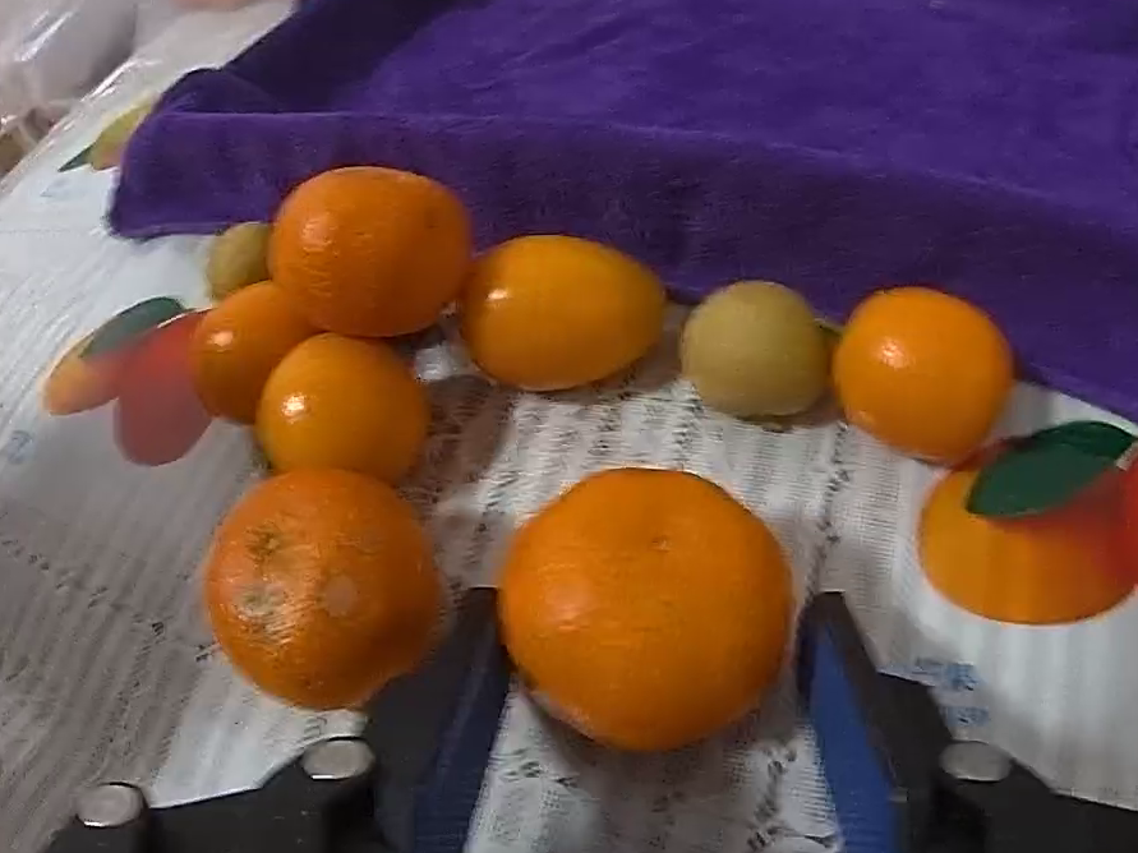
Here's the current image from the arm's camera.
Operator: What depth would a depth sensor at the camera report for the round orange located at [644, 593]? Round it.
Robot: 10 centimeters.
Operator: closest to cam between the purple towel located at [843, 97] and the small olive-coloured fruit located at [758, 351]?
Robot: The small olive-coloured fruit.
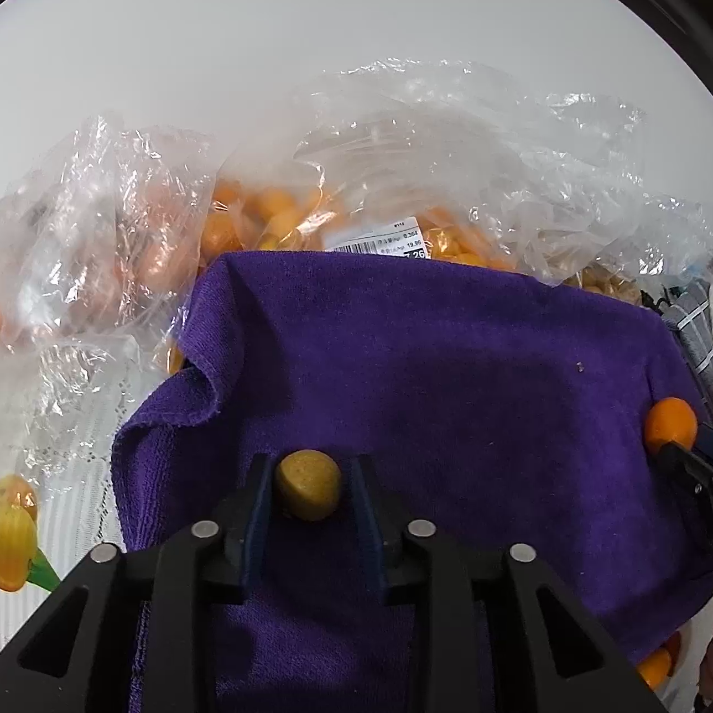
Operator: What depth would a depth sensor at the camera report for the small yellow-brown fruit located at [310, 477]? Round it.
Robot: 11 centimeters.
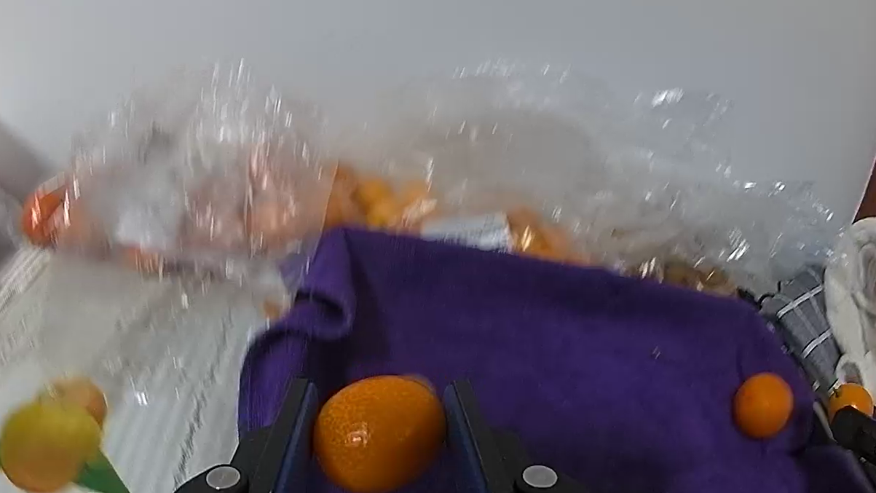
Operator: What depth would a depth sensor at the camera report for the purple terry towel located at [614, 379]? Round it.
Robot: 23 centimeters.
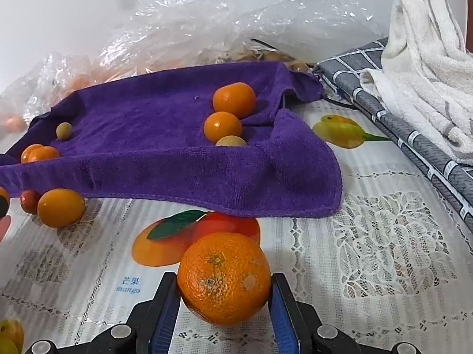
Operator: What depth would a depth sensor at the camera report for the white towel located at [443, 88]? Round it.
Robot: 16 centimeters.
